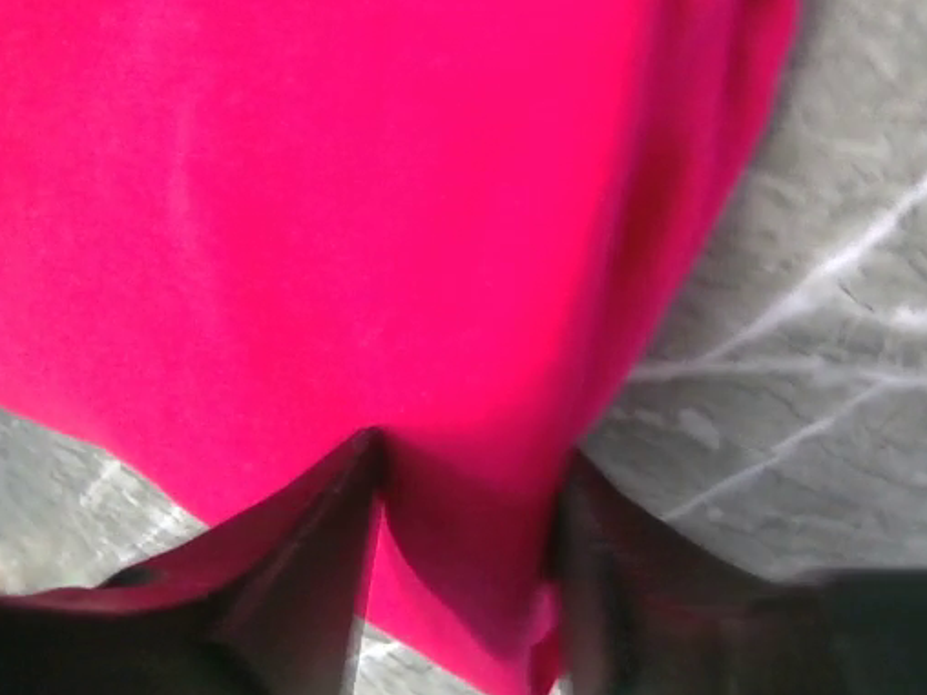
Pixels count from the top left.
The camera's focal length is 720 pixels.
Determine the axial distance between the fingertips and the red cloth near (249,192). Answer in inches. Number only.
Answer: 1.4
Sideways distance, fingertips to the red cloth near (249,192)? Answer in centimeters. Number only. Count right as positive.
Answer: -4.3
